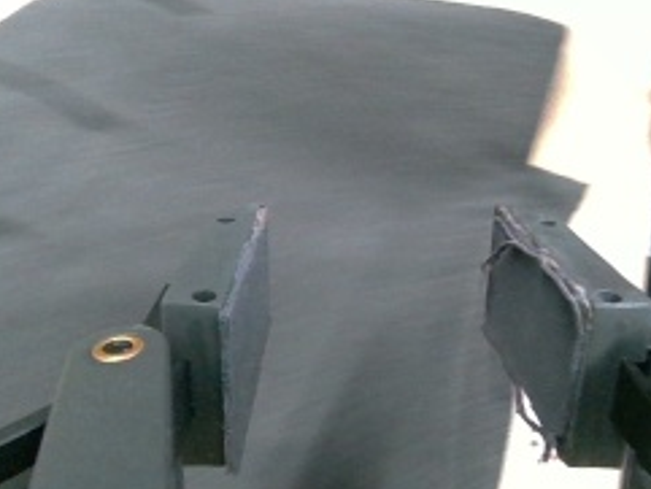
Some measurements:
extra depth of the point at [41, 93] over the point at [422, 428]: 1.9 inches
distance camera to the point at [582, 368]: 3.1 inches
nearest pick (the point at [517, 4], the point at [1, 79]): The point at [1, 79]
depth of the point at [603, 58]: 12.9 inches
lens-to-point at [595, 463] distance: 3.2 inches
